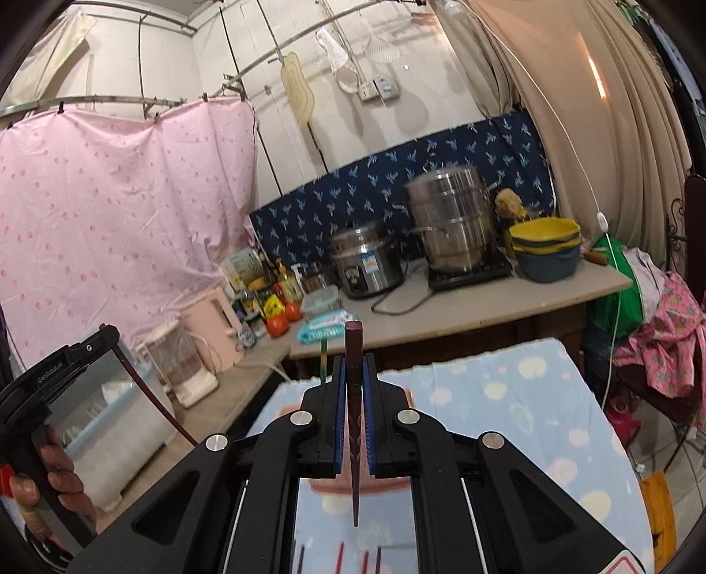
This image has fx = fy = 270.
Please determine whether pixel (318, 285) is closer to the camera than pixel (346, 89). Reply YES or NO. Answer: NO
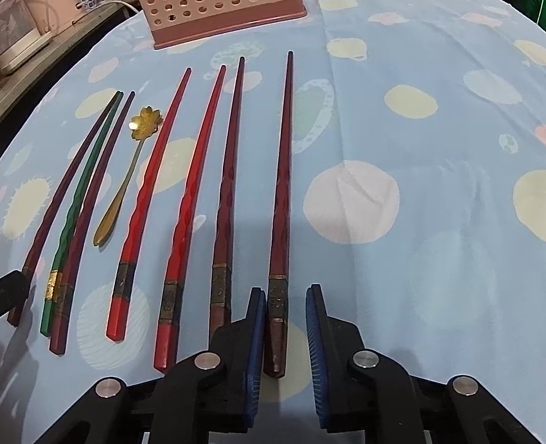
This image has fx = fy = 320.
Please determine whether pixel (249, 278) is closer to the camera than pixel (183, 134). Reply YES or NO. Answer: YES
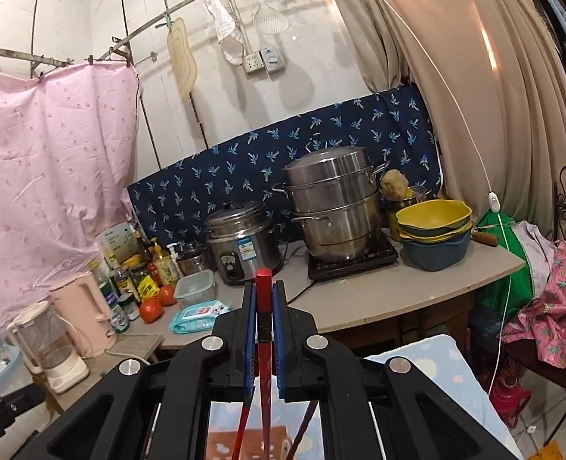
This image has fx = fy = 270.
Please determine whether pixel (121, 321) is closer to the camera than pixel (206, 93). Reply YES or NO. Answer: YES
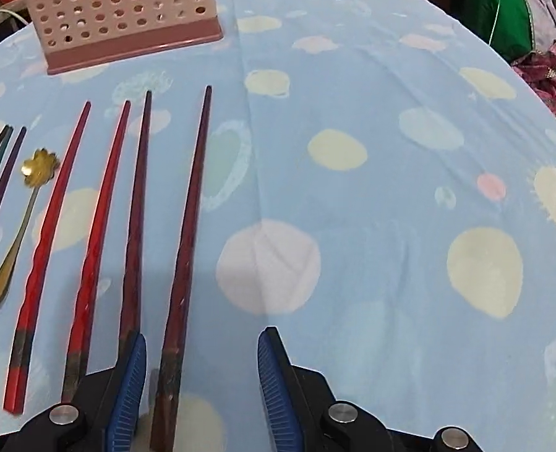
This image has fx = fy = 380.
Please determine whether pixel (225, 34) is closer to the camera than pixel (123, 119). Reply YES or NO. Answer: NO
